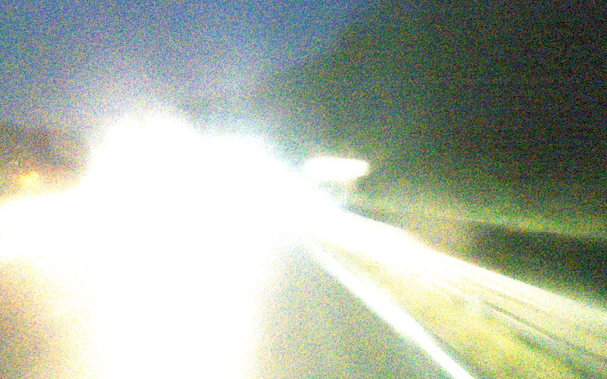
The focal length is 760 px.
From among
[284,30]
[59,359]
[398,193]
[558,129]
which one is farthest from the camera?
[284,30]

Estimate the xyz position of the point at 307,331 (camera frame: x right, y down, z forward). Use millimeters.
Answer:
(42, 1406, 7910)

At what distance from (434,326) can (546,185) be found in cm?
871

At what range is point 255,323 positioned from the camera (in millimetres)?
8600

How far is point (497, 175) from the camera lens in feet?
64.1

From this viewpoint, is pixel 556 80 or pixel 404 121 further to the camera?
pixel 404 121

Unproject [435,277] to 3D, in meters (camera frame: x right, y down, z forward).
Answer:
(1.81, 1.15, 10.61)

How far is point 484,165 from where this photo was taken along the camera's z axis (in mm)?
21594

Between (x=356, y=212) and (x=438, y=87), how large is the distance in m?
5.80

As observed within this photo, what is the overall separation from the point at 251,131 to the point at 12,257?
18.7 metres

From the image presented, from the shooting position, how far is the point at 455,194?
20391 mm

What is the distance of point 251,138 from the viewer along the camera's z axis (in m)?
33.4

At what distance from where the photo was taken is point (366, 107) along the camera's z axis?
1310 inches

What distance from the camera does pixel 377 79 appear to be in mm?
33217

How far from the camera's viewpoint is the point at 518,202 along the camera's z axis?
1610cm

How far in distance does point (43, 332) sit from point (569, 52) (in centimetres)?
1480

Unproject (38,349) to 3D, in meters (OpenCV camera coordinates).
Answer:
(-2.40, 1.38, 6.85)

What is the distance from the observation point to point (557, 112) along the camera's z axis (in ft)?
51.6

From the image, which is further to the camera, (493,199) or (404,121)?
(404,121)

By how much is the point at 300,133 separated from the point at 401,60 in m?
5.28

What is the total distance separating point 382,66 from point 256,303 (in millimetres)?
24295

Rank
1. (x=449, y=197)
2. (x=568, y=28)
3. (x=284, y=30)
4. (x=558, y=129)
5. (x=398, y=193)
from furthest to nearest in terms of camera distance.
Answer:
(x=284, y=30) > (x=398, y=193) > (x=449, y=197) > (x=568, y=28) > (x=558, y=129)

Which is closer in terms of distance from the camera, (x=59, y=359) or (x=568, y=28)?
(x=59, y=359)
